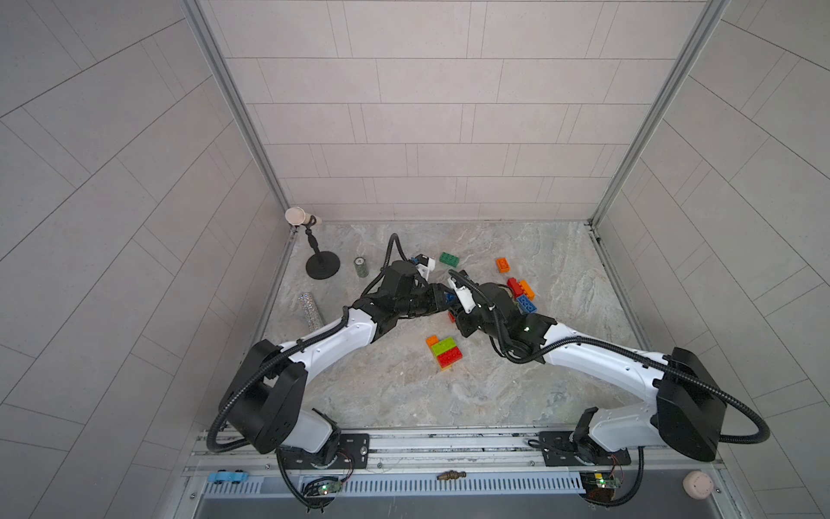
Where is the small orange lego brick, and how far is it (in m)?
(503, 267), 1.064 m
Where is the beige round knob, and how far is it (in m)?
(696, 484), 0.674 m
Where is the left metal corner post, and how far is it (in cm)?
(195, 9), 71.7 cm
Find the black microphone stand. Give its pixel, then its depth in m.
(323, 265), 1.066 m
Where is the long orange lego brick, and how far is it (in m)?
(528, 289), 1.004 m
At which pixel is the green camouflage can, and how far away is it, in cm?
(360, 262), 100.7 cm
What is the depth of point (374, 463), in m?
0.725
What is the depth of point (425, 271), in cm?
77.1
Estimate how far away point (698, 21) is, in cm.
75.0
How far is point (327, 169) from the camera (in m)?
1.067
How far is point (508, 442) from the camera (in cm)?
76.1
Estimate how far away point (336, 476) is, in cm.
70.9
